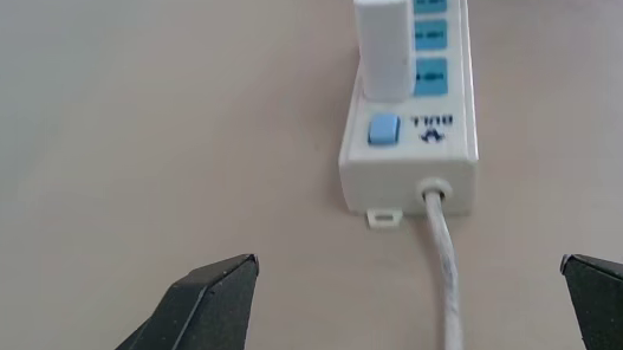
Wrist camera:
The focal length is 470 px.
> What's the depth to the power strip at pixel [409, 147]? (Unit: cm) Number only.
19.5
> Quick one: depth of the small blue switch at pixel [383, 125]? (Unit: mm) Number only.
201
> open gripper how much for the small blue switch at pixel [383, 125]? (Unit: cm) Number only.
1.3
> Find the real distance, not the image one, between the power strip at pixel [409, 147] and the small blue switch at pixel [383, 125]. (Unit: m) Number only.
0.016
